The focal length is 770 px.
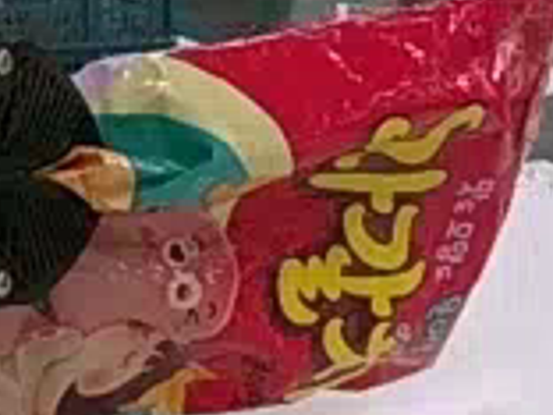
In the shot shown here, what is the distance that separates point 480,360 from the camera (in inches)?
15.57

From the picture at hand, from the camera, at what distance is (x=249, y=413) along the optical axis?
13.60 inches

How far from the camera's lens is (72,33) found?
69.6 cm

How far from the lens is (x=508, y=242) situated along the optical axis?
21.01 inches

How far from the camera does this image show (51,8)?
0.675 m

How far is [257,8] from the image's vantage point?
6.626m
